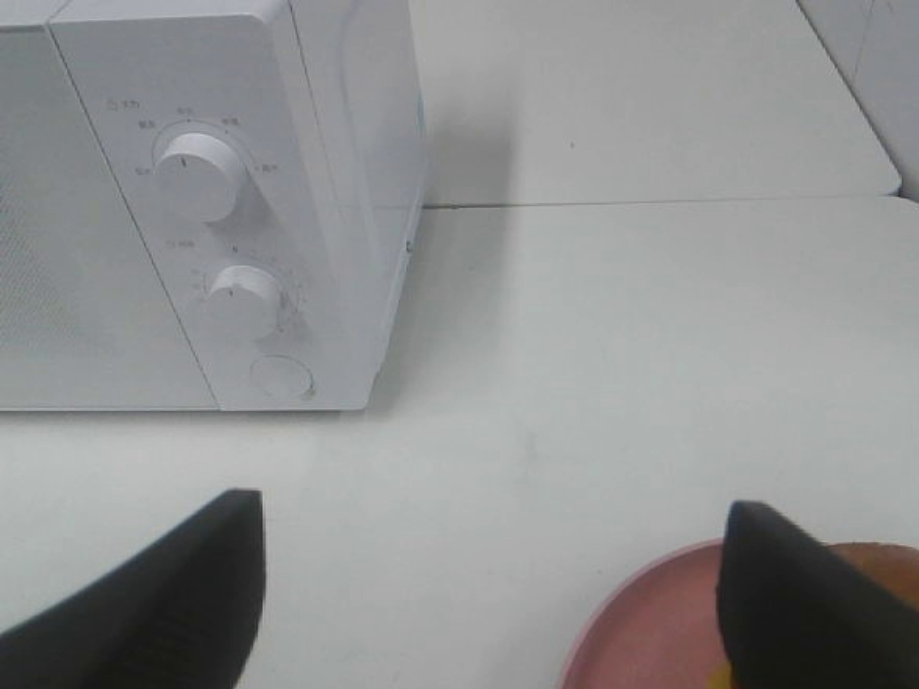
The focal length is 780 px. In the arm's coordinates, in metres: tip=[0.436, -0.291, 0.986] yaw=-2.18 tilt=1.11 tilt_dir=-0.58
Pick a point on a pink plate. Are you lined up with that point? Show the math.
Pink plate: pixel (641, 674)
Spot straight below the gripper: below the picture
Gap right in the picture ≈ 0.054 m
Gap up in the picture ≈ 0.069 m
Picture right, in the arm's axes = (cos(yaw), sin(yaw)) = (cos(-2.18), sin(-2.18)) = (-0.572, -0.820)
Picture up, in the arm's axes = (-sin(yaw), cos(yaw)) = (0.820, -0.572)
Move = gap right × picture right + gap up × picture up = 0.054 × (-0.572, -0.820) + 0.069 × (0.820, -0.572) = (0.026, -0.084) m
New position = tip + move = (0.436, -0.291) + (0.026, -0.084) = (0.462, -0.375) m
Length of the move = √(0.026² + (-0.084)²) = 0.088 m
Lined up (within 0.02 m)? 0.088 ≥ 0.02, so no
